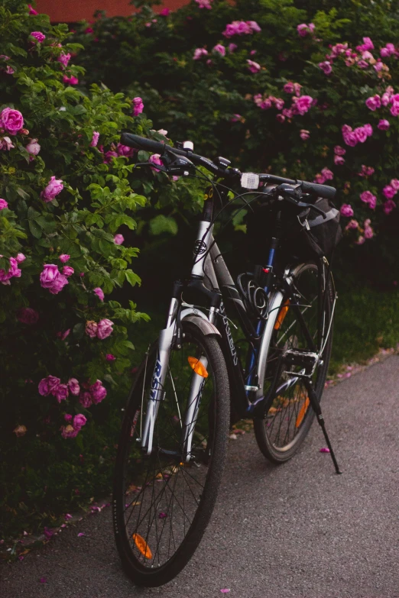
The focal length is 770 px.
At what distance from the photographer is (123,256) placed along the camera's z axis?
10.2 feet

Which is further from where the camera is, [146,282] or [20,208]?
[146,282]

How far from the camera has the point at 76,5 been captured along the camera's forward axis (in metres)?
8.46

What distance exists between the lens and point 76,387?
3236mm

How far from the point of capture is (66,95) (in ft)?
10.3

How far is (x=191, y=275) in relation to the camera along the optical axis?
9.37 ft

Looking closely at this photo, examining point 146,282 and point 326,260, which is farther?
point 146,282

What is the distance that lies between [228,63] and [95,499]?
3.85m

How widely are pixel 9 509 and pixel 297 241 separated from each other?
1.74 meters

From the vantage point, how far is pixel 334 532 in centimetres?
322

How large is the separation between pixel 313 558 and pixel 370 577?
243mm

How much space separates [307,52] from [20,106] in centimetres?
356

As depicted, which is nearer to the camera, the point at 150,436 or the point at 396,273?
the point at 150,436

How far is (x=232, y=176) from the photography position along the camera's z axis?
2.92 meters

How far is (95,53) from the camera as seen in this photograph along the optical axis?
6891mm

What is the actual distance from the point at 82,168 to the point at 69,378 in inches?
35.3

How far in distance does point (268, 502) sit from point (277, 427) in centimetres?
58

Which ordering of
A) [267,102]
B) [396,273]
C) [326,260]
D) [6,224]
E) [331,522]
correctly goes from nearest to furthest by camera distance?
[6,224], [331,522], [326,260], [267,102], [396,273]

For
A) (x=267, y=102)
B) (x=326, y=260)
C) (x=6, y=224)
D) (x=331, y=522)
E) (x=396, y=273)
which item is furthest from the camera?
(x=396, y=273)

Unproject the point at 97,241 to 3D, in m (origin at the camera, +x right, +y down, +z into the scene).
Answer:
(-0.40, -0.22, 3.00)

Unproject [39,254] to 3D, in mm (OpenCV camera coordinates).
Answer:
(-598, -166, 2873)

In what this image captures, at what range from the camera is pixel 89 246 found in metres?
3.06

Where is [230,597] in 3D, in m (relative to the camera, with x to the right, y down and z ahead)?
(0.11, 1.08, 2.79)
